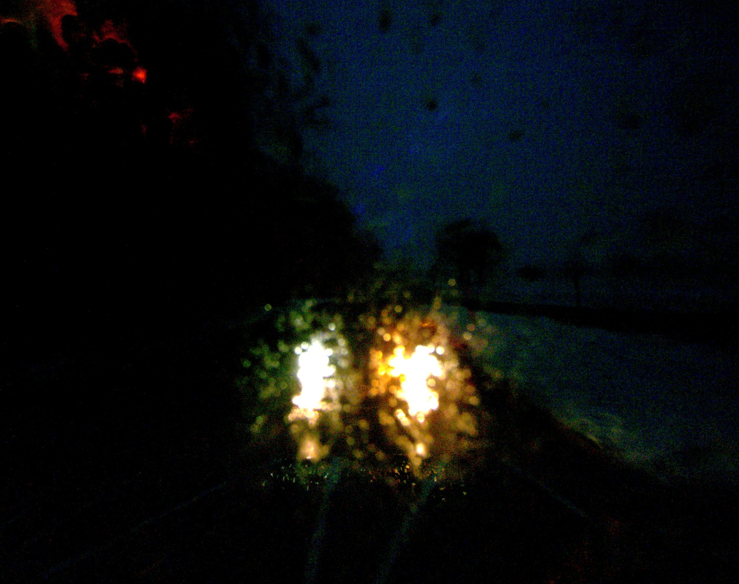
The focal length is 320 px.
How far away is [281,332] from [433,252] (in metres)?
45.2

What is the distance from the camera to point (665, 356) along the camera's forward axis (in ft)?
20.3

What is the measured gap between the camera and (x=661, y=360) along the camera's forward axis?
5.95 m

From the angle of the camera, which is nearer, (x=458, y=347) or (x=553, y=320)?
(x=458, y=347)

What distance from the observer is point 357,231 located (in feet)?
188

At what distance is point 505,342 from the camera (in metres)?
8.34

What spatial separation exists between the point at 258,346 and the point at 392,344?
618 centimetres

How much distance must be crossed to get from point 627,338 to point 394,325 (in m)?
6.32

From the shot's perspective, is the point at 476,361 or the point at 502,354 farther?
the point at 502,354

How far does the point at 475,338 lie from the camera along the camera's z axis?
8937 mm

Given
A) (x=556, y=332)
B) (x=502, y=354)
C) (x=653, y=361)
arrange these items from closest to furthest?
(x=653, y=361), (x=502, y=354), (x=556, y=332)

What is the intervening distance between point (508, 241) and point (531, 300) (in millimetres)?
4888

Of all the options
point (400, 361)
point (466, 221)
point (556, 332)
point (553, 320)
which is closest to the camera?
point (400, 361)

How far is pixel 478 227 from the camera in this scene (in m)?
49.7

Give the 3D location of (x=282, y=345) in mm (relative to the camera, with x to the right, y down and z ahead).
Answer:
(-2643, 1601, 9581)

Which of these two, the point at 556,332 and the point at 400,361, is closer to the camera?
the point at 400,361

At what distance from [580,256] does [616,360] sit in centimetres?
390

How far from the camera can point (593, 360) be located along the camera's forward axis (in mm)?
6073

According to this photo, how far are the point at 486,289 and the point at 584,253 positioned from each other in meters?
27.1

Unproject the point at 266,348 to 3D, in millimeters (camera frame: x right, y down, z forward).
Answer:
(-2975, 1639, 9030)

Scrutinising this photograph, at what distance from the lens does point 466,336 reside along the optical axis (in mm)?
9414

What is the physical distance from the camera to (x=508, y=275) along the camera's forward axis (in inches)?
1077

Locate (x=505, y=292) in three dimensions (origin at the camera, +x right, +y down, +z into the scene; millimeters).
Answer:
(12424, 54, 31312)
